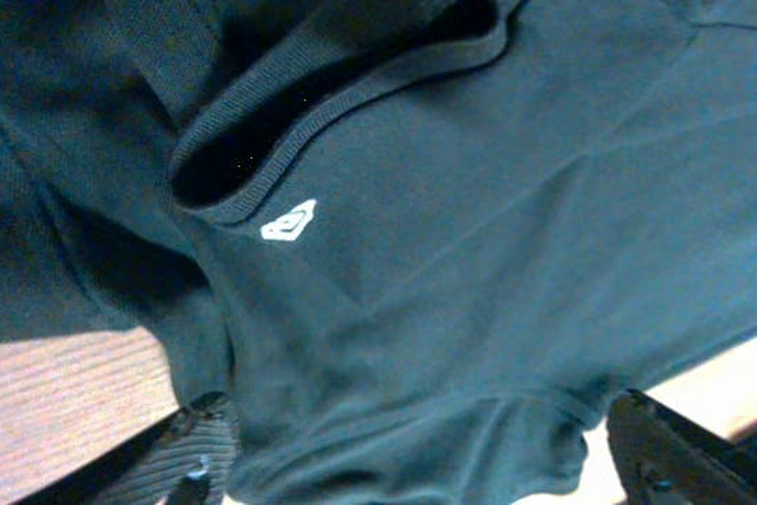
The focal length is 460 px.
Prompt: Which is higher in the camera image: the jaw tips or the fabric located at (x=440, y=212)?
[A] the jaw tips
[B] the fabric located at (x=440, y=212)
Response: [B] the fabric located at (x=440, y=212)

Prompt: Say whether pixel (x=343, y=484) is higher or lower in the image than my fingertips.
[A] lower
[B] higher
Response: [A] lower

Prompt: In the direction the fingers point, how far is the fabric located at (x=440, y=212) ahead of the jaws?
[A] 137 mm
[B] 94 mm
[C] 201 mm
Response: [B] 94 mm

